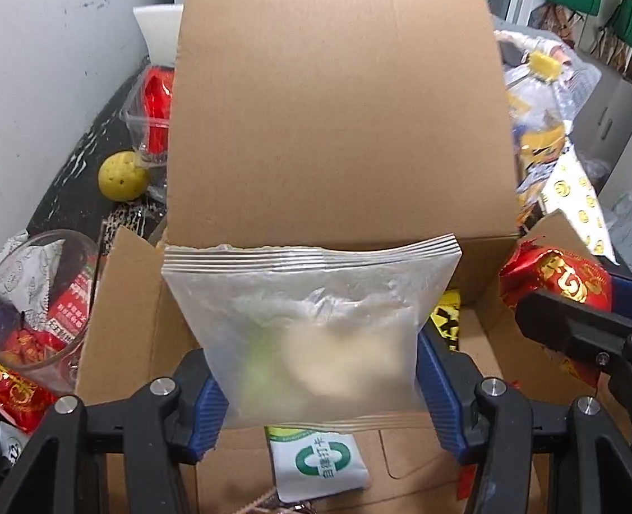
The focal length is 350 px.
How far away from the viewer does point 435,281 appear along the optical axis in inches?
4.07

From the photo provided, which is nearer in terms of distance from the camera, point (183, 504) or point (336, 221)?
point (183, 504)

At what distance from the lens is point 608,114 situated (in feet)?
4.330

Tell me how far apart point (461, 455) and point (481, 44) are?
0.255m

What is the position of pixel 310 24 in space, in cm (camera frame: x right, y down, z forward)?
(-0.4, -14.4, 17.9)

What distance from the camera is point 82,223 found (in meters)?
0.310

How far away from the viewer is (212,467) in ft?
0.596

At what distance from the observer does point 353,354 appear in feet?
0.309

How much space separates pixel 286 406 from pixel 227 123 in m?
0.152

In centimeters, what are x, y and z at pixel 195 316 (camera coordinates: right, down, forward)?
(-3.3, 1.6, 8.9)

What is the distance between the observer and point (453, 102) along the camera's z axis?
0.196 meters

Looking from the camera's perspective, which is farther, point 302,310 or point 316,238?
point 316,238

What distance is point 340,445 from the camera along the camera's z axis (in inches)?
7.24

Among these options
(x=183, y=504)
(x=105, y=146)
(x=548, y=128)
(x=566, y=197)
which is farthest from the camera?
(x=105, y=146)

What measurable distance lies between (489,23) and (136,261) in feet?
0.954

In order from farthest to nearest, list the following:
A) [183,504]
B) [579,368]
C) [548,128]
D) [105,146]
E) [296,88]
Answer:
1. [105,146]
2. [548,128]
3. [296,88]
4. [579,368]
5. [183,504]

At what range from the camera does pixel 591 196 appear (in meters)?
0.333

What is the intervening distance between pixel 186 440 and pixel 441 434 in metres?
0.063

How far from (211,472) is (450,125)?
0.267 metres

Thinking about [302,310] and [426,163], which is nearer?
[302,310]

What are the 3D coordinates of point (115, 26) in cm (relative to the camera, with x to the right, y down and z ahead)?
(-41.2, -45.5, 49.2)

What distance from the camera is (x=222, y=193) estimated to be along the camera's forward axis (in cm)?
18.3

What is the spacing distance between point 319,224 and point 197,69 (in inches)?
4.68
